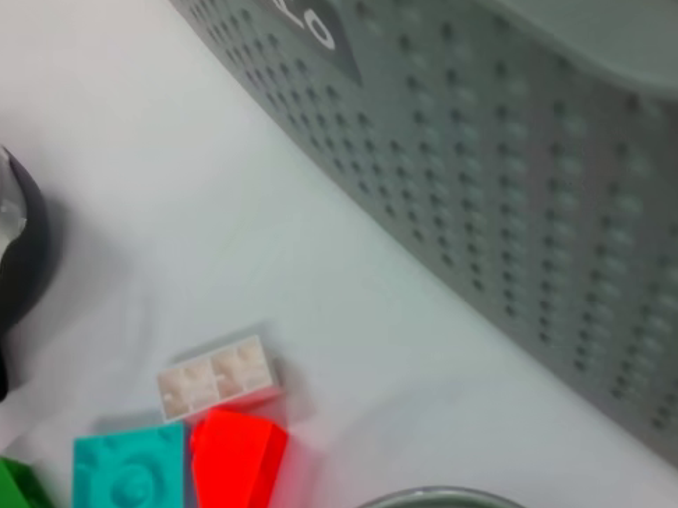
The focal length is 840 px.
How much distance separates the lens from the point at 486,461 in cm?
21.7

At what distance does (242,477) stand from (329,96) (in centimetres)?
9.8

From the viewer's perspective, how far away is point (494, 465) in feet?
0.71

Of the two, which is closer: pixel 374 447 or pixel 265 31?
pixel 265 31

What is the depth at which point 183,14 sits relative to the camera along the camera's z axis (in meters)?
0.29

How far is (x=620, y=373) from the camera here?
0.548 ft

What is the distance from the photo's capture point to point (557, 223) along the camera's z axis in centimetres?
13.5

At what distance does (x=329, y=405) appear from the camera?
233 mm

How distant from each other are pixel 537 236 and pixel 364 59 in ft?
0.14

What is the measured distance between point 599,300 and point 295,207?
0.13m

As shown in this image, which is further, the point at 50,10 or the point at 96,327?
the point at 50,10

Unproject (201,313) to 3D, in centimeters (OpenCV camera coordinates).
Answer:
(-4.1, 1.8, 25.5)

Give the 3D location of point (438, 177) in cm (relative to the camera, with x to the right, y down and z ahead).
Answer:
(2.0, -1.5, 16.6)

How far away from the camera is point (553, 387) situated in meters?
0.22

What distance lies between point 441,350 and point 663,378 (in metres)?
0.09

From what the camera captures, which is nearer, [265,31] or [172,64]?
[265,31]

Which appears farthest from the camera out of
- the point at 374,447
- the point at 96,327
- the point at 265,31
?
the point at 96,327

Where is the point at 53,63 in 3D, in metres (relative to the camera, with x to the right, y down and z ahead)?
(-0.103, -0.069, 0.316)

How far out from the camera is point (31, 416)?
25.3 cm

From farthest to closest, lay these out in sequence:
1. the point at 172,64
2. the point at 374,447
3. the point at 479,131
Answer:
1. the point at 172,64
2. the point at 374,447
3. the point at 479,131

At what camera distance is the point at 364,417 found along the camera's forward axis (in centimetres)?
22.9

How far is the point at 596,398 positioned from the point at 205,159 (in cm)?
14.8
